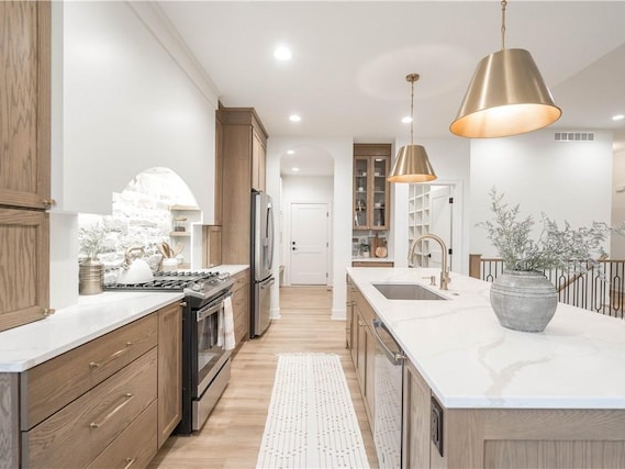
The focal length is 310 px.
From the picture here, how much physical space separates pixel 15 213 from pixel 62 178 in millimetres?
230

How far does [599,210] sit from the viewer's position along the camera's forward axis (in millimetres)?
4956

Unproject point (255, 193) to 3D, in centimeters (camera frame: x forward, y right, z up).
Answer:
(388, -69, 50)

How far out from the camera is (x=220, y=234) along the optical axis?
3.81m

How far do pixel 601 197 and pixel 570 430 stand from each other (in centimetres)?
603

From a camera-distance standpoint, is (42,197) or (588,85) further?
(588,85)

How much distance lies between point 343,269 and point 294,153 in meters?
2.51

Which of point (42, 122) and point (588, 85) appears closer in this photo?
point (42, 122)

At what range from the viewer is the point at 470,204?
481cm

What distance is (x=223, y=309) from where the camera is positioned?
7.90 ft

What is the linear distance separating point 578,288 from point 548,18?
14.6ft

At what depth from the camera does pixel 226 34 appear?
2348 millimetres

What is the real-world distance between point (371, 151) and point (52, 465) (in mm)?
4965

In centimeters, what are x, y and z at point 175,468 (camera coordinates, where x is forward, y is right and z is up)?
(172, -74, -126)

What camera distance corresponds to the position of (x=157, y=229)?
9.25 feet

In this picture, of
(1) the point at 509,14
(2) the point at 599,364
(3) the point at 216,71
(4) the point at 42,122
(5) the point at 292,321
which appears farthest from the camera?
(5) the point at 292,321

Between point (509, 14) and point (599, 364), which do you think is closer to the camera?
point (599, 364)

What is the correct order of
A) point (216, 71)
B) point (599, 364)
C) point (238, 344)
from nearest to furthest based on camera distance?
point (599, 364)
point (216, 71)
point (238, 344)

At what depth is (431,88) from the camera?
3090 mm

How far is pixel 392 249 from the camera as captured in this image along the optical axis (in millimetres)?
4937

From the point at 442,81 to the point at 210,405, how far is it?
11.1 feet

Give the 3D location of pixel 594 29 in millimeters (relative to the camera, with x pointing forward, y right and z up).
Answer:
(2116, 1996, 1450)

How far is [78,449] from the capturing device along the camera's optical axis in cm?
118
